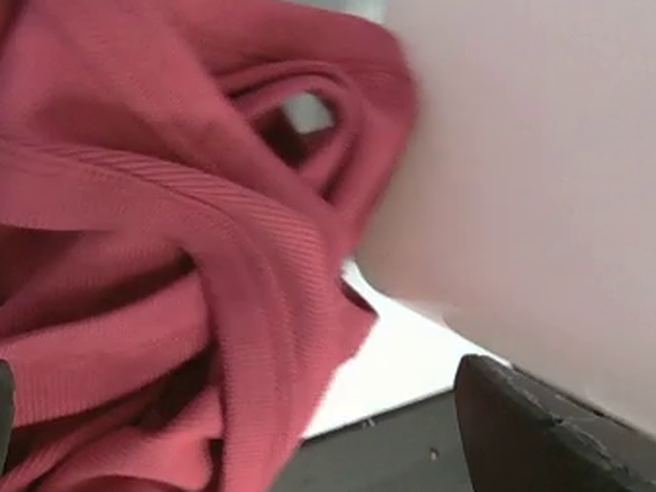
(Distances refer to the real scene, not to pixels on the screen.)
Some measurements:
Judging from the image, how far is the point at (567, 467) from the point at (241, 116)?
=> 134mm
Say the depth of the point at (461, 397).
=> 148mm
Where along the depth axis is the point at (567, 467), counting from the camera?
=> 101mm
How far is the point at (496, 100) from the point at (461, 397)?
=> 104mm
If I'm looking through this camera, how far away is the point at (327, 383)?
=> 218mm
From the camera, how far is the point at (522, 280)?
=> 217mm
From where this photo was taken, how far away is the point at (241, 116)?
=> 206mm
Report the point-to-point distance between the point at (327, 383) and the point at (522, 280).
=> 61mm
